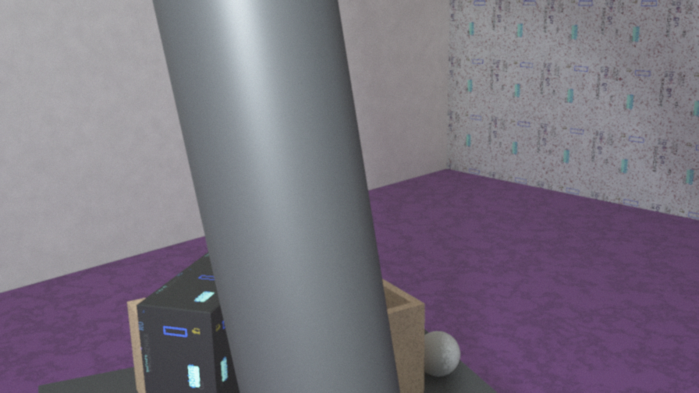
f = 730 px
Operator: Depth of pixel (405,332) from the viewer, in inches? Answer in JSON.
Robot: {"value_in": 34.0}
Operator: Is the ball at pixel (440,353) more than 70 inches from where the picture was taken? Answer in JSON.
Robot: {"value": false}
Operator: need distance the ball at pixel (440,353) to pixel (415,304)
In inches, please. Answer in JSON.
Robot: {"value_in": 3.5}
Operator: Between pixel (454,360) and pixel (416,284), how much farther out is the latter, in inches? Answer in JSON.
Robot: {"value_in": 78.7}
